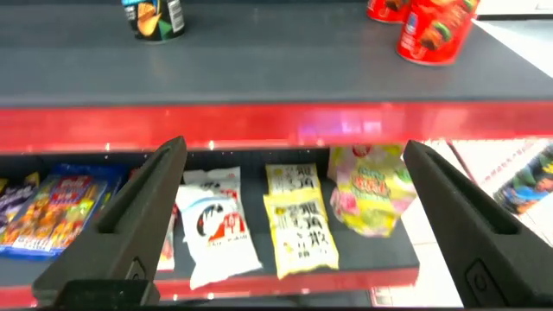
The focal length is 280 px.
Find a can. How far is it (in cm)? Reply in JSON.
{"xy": [436, 27], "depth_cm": 29.4}
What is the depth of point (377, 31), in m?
0.388
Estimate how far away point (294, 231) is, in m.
0.591
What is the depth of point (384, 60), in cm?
32.6
